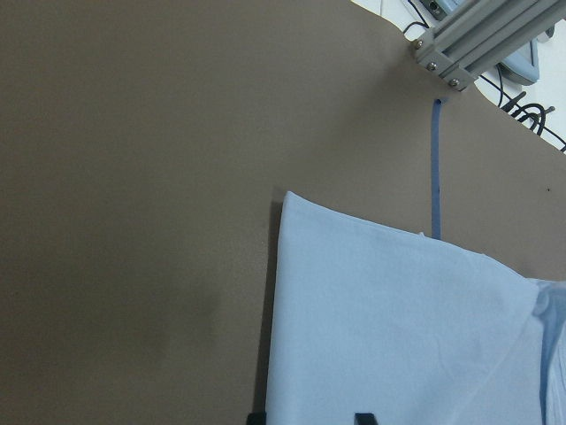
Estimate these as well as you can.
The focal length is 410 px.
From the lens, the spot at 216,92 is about 276 mm away.
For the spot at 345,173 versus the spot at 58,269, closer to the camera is the spot at 58,269.
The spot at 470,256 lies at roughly 349 mm from the camera.
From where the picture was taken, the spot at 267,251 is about 255 mm away.
